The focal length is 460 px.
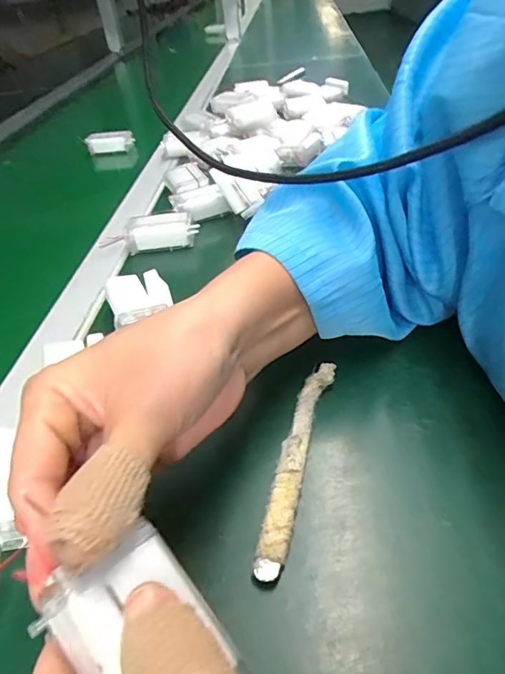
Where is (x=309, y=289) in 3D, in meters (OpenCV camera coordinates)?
(0.029, -0.024, 0.238)

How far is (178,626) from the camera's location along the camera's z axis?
0.388ft

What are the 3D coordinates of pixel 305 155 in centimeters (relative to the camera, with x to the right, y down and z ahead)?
(6.2, -21.3, 54.1)

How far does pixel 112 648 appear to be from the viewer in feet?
0.405

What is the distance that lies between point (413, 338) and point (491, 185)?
0.118m

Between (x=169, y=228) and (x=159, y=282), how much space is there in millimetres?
74

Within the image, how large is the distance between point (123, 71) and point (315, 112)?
794mm

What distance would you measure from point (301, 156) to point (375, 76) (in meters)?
0.509

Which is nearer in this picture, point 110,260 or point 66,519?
point 66,519

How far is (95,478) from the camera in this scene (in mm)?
140

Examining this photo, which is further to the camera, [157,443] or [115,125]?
[115,125]

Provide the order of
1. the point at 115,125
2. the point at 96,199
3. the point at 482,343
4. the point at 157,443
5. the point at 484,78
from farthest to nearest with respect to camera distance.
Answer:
1. the point at 115,125
2. the point at 96,199
3. the point at 482,343
4. the point at 484,78
5. the point at 157,443

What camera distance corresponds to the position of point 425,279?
0.266 meters

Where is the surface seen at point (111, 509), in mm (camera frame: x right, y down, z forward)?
(-41, 50, 135)

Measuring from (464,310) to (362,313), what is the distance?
2.14 inches

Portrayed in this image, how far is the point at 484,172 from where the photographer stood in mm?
199

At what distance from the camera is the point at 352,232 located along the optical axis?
253mm

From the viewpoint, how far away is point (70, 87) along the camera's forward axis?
106.6 cm

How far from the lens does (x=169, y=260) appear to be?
0.409 m

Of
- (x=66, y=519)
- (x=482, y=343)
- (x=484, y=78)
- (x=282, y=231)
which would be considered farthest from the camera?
(x=282, y=231)

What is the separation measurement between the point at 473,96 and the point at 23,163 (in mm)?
753

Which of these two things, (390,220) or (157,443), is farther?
(390,220)

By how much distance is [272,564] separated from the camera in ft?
0.635
